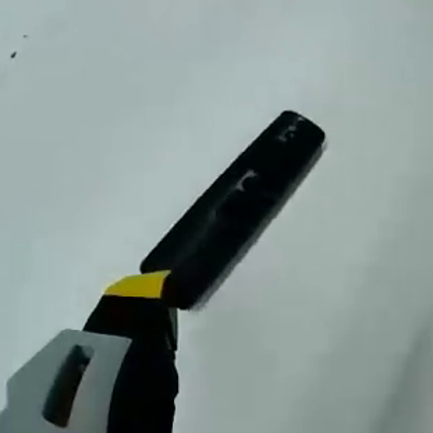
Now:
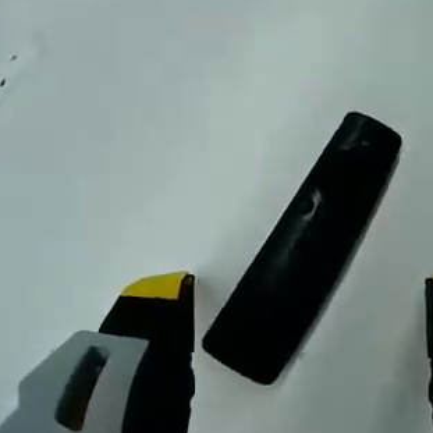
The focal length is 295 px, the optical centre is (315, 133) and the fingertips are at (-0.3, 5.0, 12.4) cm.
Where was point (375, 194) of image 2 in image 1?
[297, 176]
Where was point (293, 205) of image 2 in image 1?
[225, 177]
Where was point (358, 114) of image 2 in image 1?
[293, 113]
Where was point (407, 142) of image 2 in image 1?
[337, 143]
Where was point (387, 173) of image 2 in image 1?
[311, 162]
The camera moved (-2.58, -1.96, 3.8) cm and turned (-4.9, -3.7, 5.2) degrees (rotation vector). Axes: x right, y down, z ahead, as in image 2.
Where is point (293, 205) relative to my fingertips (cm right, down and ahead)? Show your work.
In image 1: (225, 177)
Lens distortion: small
With the camera's turn undone = (225, 177) rotated by (4.9, 3.7, -5.2) degrees = (249, 158)
Shift in y = 158 − 205 = -47 px
Pixels from centre = 158 − 133 = 25 px
Depth = (focal length × move down − pixels from centre × move ahead) / shift = (295 × (-1.96) − 25 × 3.8) / (-47) = (-578.2 − 95) / (-47) = -673.2 / (-47) = 14.3 cm
Right of the camera = (x − centre x) × depth / focal length = (293 − 315) × 14.3 / 295 = -1.1 cm
Down from the camera = (y − centre y) × depth / focal length = (205 − 133) × 14.3 / 295 = 3.5 cm
Offset = (right, down, depth) − fingertips = (-1.1, 3.5, 14.3) − (-0.3, 5.0, 12.4) = (-0.8, -1.5, 1.9) cm
Would closing now pinch that exact spot? no
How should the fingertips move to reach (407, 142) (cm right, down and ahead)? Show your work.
In image 1: (337, 143)
Lens distortion: small
With the camera's turn undone = (337, 143) rotated by (4.9, 3.7, -5.2) degrees = (356, 115)
Shift in x = 356 − 407 = -51 px
Pixels from centre = 356 − 315 = 41 px
Depth = (focal length × move right − pixels from centre × move ahead) / shift = (295 × (-2.58) − 41 × 3.8) / (-51) = (-761.1 − 155.8) / (-51) = -916.9 / (-51) = 18.0 cm
Right of the camera ≈ 5.8 cm
Down from the camera ≈ 0.6 cm
Offset = (right, down, depth) − fingertips = (5.8, 0.6, 18.0) − (-0.3, 5.0, 12.4) = (6.1, -4.4, 5.6) cm
Would closing now pinch that exact spot? no
